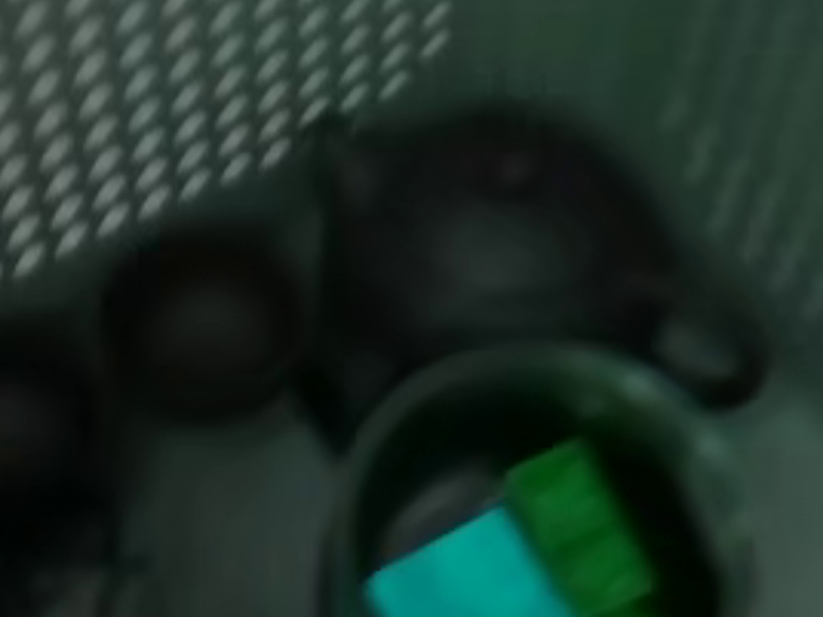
How far apart are the blue block located at [474, 612] and the green block located at [557, 489] in real space, point to point? (in centimeters) A rough figure will do. Number only.
=> 3
Sanity check: how long is the green block located at [557, 489] really? (in centimeters) A rough figure will do. Number only.
=> 3
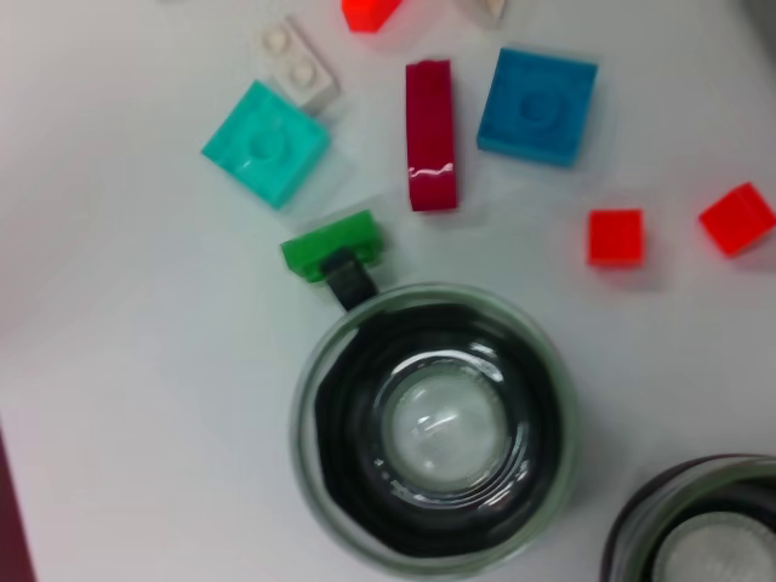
How far apart are the small green block located at [357, 233] and the red block located at [429, 78] in real space, point to point? (in centimeters) A rough figure will do. Number only.
=> 6
Sanity check: how long is the red block located at [429, 78] really? (in centimeters) A rough figure will do. Number only.
=> 5
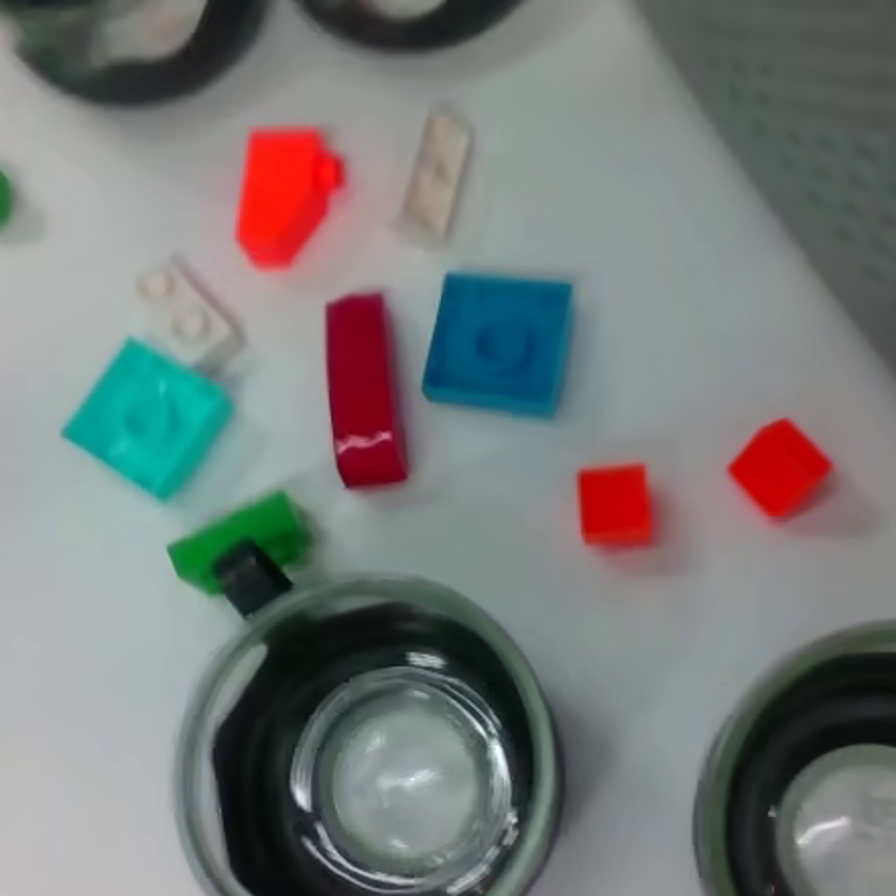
How far apart are the blue block located at [496, 356] and the red block located at [370, 456] in real space, point to point? (in centimeters) A rough figure will do. Number only.
=> 4
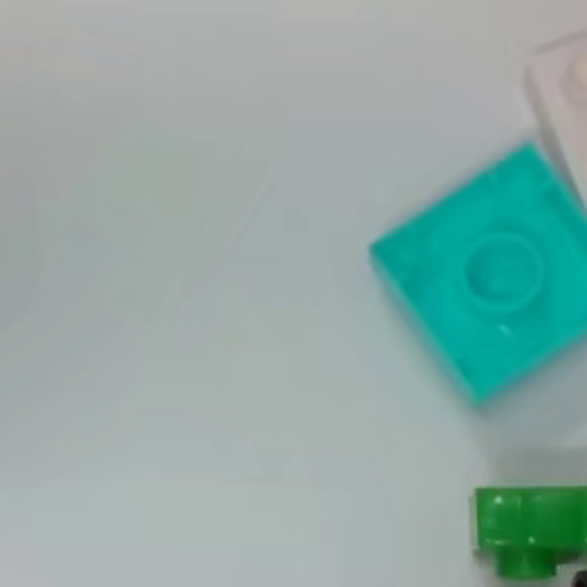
How far apart are the green block located at [533, 530] and the blue block located at [501, 269] in real space, point to point? (in centimeters) A rough figure will do. Number only.
=> 5
